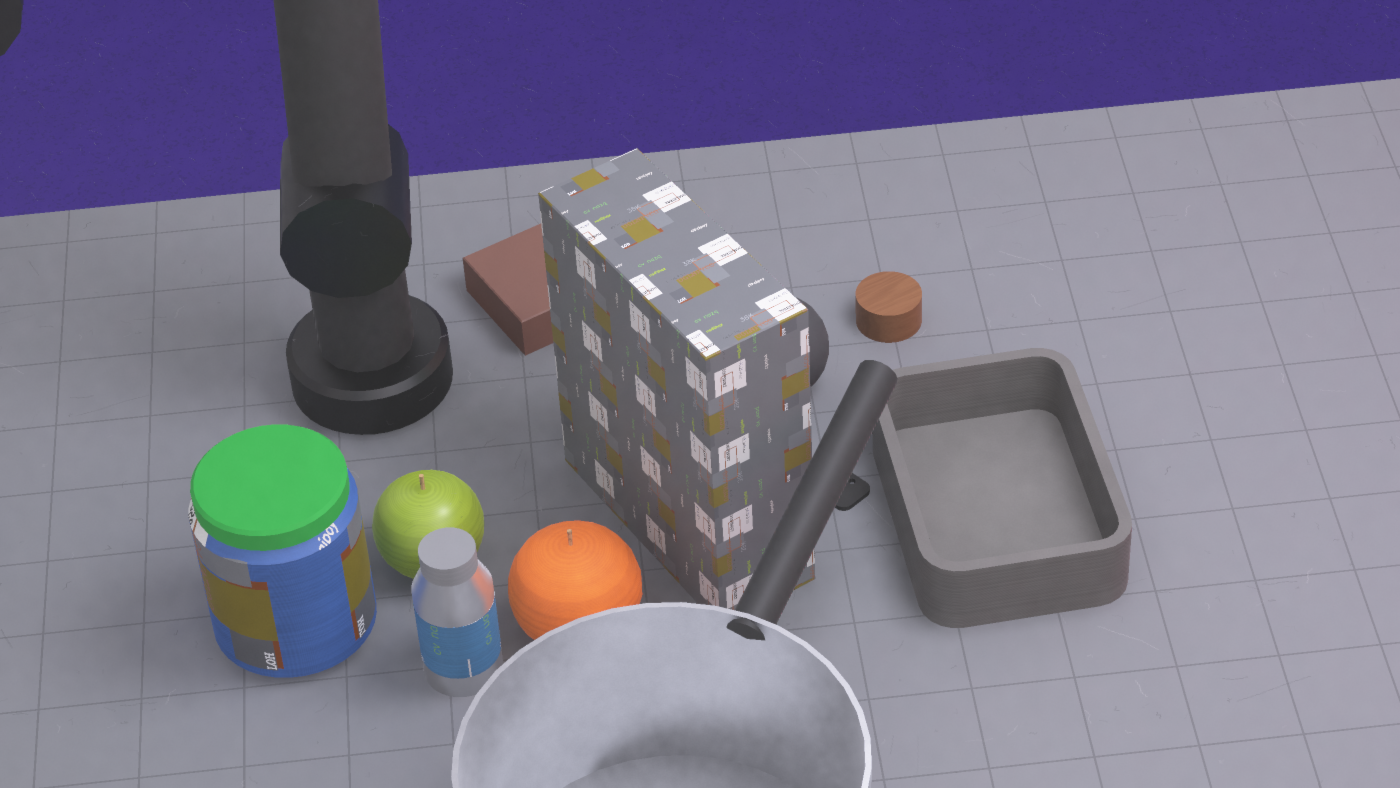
<question>Guess how far the cylinder at 888,307 is from the lens.
[A] 13.0 ft [B] 6.2 ft [C] 2.9 ft [D] 27.3 ft</question>
<answer>B</answer>
<question>What's the 3D distance the bottle at 455,614 to the cylinder at 888,307?
[A] 0.7 ft [B] 1.2 ft</question>
<answer>B</answer>
<question>depth from camera for the bottle at 455,614
[A] 5.4 ft [B] 2.8 ft</question>
<answer>A</answer>
